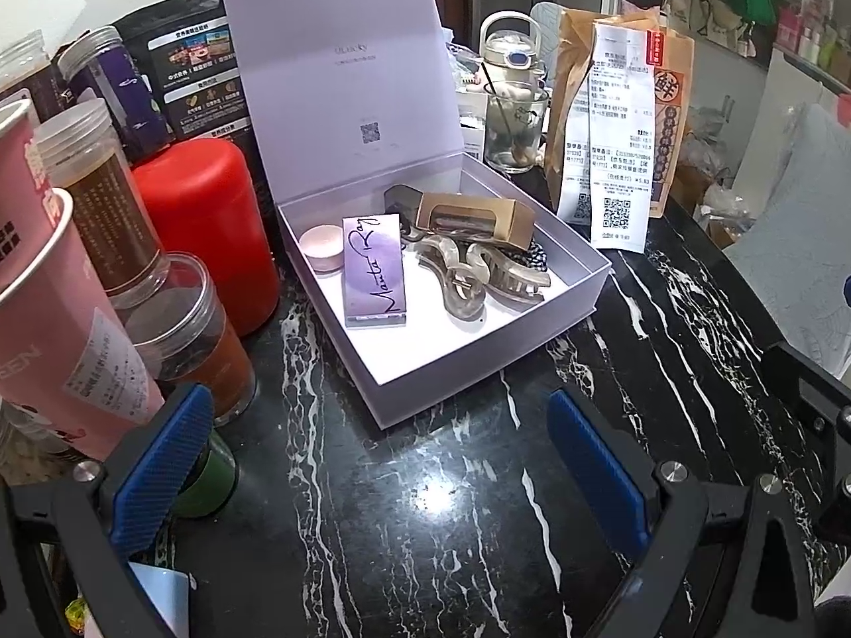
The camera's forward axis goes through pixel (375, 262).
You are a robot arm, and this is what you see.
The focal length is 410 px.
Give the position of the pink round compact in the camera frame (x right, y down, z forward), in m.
-0.053, -0.021, 0.386
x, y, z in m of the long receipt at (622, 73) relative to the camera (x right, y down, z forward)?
0.260, -0.204, 0.336
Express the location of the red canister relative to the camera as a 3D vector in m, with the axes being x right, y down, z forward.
-0.116, -0.046, 0.247
